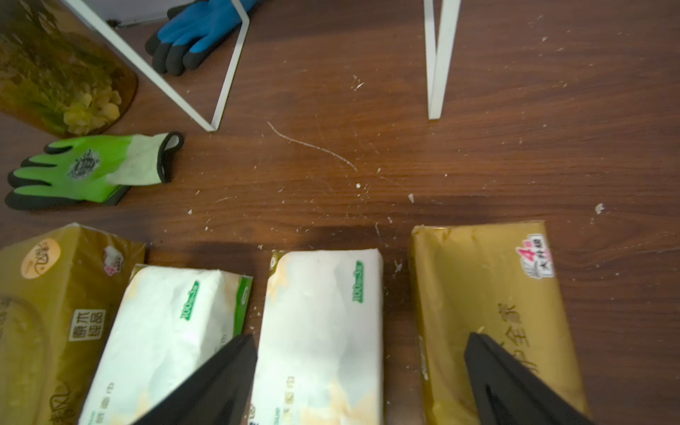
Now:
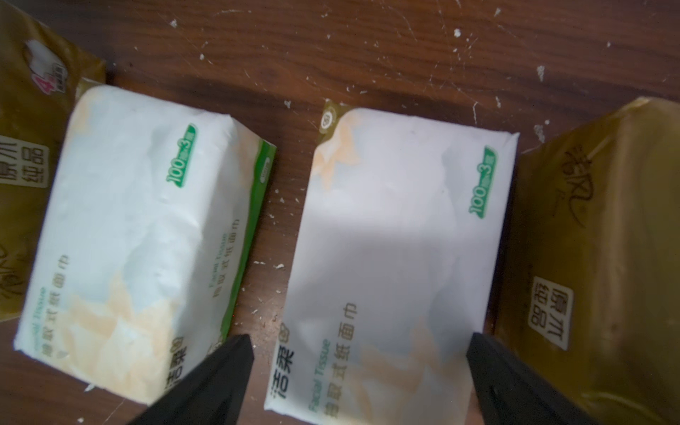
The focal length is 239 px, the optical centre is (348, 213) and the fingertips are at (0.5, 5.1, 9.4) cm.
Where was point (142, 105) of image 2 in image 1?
[169, 273]
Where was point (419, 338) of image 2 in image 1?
[334, 392]
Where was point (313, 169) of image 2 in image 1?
[267, 292]
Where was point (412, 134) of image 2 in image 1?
[317, 261]
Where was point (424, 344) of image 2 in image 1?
[338, 396]
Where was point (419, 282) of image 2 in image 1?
[329, 352]
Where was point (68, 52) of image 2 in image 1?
[126, 246]
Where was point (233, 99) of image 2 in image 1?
[225, 251]
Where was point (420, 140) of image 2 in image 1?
[321, 264]
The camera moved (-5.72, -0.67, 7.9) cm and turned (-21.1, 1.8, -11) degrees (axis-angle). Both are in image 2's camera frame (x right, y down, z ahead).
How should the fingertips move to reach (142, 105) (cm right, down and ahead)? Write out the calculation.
Match in image 1: (169, 273)
Lens distortion: small, but non-square pixels can throw off triangulation
Estimated depth ≈ 12.0 cm
Right of the camera ≈ -10.4 cm
Down from the camera ≈ -5.1 cm
From the fingertips = (right, down, depth) - fingertips = (-10.4, -5.1, 12.0) - (0.5, 5.1, 9.4) = (-10.9, -10.2, 2.6) cm
Between the fingers? no
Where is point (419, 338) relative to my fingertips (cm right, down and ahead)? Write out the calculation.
Match in image 1: (334, 392)
Lens distortion: small
Without the rotation = (334, 392) rotated by (21.1, -1.8, 11) degrees = (309, 276)
Parallax in x = 309 - 419 = -110 px
Pixels from centre = 309 - 348 = -39 px
Depth = (focal length * move right - pixels from centre * move ahead) / parallax = (239 * (-5.72) - (-39) * 7.9) / (-110) = (-1367.08 - (-308.1)) / (-110) = -1058.98 / (-110) = 9.6 cm
Right of the camera ≈ 2.9 cm
Down from the camera ≈ 4.7 cm
From the fingertips = (right, down, depth) - fingertips = (2.9, 4.7, 9.6) - (0.5, 5.1, 9.4) = (2.4, -0.4, 0.2) cm
Between the fingers? maybe
